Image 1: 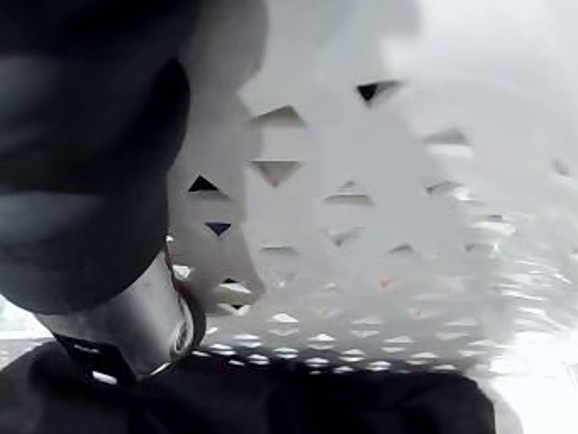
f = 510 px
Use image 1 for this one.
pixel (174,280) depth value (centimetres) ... 10.2
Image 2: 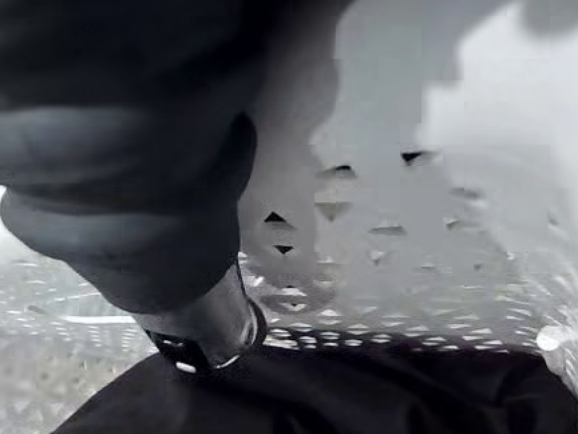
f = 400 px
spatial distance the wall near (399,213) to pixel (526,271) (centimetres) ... 4.1
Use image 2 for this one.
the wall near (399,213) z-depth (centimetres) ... 9.2
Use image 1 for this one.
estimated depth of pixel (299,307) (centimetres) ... 13.1
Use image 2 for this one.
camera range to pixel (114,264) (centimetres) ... 6.2
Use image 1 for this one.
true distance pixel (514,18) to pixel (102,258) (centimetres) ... 6.9
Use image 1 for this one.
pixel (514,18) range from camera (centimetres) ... 7.6
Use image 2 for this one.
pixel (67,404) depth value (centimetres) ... 21.6
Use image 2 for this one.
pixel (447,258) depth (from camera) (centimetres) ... 10.5
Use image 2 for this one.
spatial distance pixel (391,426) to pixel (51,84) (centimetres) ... 15.1
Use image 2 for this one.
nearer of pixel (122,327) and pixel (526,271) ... pixel (526,271)
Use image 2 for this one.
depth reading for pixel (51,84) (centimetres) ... 4.5
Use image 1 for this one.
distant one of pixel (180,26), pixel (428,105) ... pixel (428,105)
